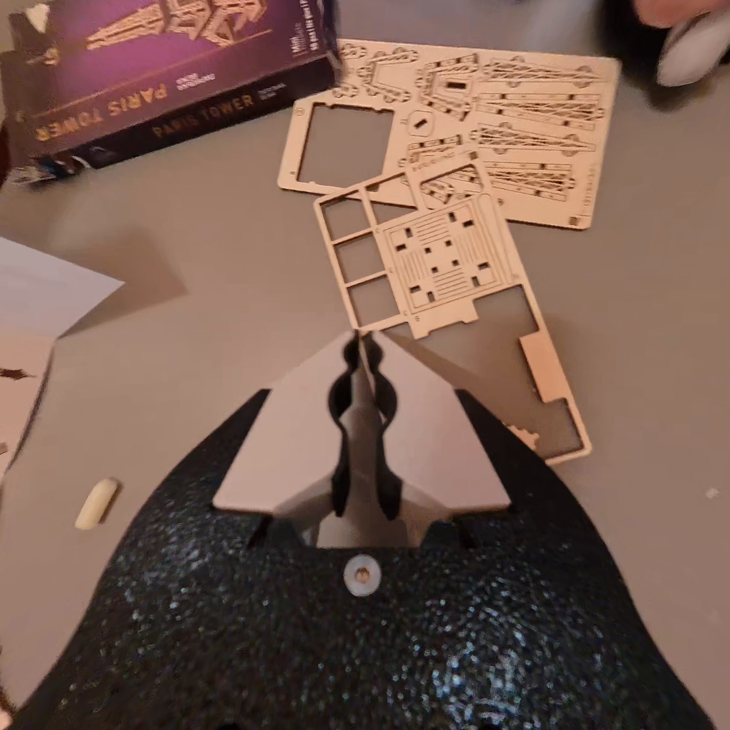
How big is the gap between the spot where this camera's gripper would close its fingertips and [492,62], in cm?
16.4

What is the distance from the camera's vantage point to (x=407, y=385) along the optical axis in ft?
0.325

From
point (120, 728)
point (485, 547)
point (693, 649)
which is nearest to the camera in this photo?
point (120, 728)

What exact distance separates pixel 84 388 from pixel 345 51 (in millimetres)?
246

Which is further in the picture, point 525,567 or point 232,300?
point 232,300

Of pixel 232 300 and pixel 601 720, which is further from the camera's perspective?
pixel 232 300

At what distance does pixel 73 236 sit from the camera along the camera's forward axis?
18.8cm

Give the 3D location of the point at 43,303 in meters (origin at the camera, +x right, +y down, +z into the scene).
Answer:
(-0.159, -0.031, 0.152)

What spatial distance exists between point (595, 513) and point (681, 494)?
0.130 ft

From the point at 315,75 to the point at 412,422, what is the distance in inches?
7.61

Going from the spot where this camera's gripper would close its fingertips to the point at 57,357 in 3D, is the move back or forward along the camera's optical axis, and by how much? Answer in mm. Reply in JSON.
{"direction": "forward", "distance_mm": 31}

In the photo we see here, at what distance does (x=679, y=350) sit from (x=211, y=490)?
204mm

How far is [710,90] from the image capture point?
0.504 feet

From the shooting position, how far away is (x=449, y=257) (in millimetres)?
160

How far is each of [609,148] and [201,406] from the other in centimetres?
25.6

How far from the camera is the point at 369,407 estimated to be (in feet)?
0.532

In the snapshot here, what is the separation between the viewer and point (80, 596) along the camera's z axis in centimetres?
17.3

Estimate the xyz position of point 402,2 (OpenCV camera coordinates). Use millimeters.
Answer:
(21, -206, 174)

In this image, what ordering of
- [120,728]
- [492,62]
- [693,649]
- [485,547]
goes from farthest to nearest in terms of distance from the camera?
[492,62]
[693,649]
[485,547]
[120,728]

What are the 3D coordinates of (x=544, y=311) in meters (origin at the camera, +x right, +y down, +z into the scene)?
(0.091, -0.027, 0.156)

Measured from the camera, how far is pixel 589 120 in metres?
0.157

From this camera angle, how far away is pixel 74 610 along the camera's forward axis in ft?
0.567

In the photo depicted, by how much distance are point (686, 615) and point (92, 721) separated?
8.61 inches

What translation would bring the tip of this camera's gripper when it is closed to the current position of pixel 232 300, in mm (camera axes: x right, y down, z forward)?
(-76, -22, 22)

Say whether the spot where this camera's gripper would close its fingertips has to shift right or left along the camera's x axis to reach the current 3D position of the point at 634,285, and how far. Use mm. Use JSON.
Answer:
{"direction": "right", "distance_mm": 133}

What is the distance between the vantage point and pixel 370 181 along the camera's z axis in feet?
0.540

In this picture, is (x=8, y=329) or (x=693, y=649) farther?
(x=8, y=329)
